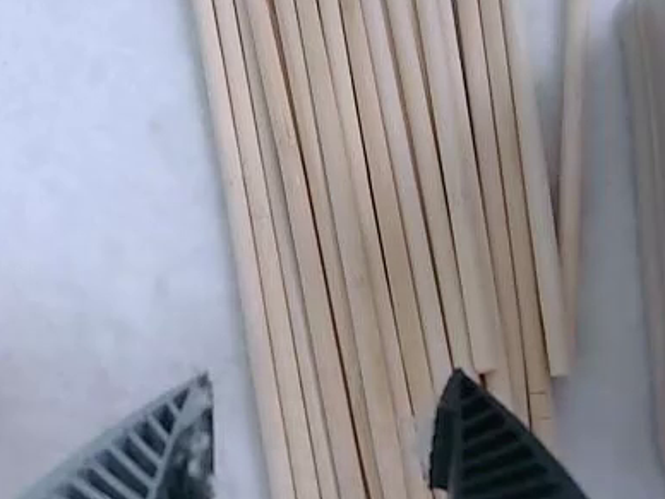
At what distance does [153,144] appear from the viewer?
20.1 centimetres

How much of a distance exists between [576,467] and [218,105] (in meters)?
0.123

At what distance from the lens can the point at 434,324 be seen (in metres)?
0.185

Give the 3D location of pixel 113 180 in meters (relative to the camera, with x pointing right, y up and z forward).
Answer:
(-0.057, 0.018, 0.198)

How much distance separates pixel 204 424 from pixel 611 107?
0.462 feet

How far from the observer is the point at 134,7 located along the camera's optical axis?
0.700 ft

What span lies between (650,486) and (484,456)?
3.55 inches

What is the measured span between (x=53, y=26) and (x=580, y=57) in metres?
0.142

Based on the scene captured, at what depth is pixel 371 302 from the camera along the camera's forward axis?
18.6 centimetres

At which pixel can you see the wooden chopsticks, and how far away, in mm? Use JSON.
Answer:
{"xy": [376, 189], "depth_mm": 195}

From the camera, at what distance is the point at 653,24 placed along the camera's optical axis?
0.675 feet

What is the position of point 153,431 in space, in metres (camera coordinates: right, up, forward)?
(-0.026, -0.027, 0.112)

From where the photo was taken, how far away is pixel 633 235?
0.196 metres

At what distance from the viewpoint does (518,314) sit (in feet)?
0.614

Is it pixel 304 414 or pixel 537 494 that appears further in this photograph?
pixel 304 414

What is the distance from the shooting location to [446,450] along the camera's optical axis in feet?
0.379

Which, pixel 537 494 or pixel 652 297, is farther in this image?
pixel 652 297
